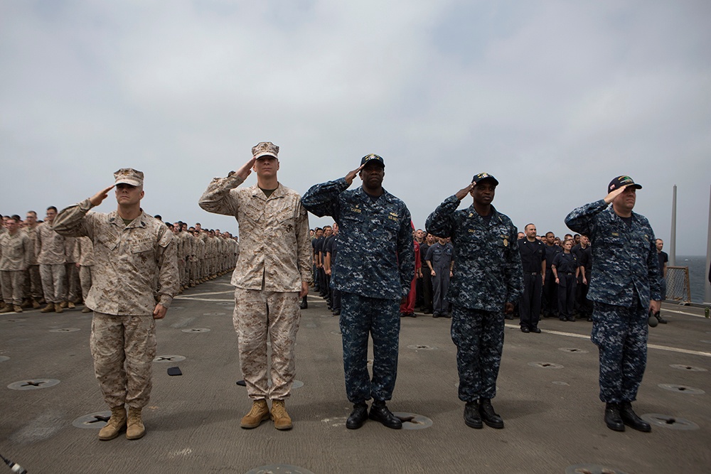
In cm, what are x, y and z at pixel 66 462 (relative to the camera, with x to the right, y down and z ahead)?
(-187, 146, 304)

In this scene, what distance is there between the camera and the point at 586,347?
742 centimetres

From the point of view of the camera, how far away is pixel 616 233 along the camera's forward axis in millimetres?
4148

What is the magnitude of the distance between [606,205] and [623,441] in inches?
74.4

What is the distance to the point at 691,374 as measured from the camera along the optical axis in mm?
5762

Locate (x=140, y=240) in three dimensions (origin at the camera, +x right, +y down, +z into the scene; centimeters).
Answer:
(-169, 3, 368)

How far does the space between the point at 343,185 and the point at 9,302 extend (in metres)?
10.8

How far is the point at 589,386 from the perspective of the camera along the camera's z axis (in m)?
5.07

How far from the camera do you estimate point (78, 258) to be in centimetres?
1103

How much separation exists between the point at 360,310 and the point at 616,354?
7.27 feet

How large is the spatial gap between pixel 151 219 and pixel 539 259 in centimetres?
838

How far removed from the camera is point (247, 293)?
3.78 metres

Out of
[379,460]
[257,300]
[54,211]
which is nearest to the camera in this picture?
[379,460]

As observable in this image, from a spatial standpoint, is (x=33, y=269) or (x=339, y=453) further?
(x=33, y=269)

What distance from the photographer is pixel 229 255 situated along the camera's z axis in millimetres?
31672

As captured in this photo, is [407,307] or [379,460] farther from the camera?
[407,307]

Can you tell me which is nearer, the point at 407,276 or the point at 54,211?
the point at 407,276

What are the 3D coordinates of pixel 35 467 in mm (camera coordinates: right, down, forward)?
(-2026, 1457, 2965)

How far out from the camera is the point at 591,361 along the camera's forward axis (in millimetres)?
6387

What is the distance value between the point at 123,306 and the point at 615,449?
3.81 metres

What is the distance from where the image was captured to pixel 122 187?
365 cm

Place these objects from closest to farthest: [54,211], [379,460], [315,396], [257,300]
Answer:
[379,460] → [257,300] → [315,396] → [54,211]

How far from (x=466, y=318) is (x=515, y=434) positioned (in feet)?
3.17
